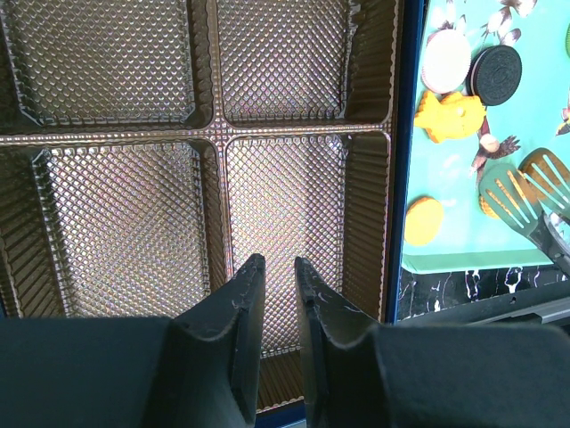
What distance lies between the black cookie and the tips of the gripper? No need to be exact. -> That's about 10 inches.
Estimate how much forward motion is left before the fingertips draw level with the mint-green tray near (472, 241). No need to be exact. -> Roughly 5 inches ahead of the tips.
How far left or right should I steer the arm to line up with the mint-green tray? No need to be exact. -> It's 7 inches right.
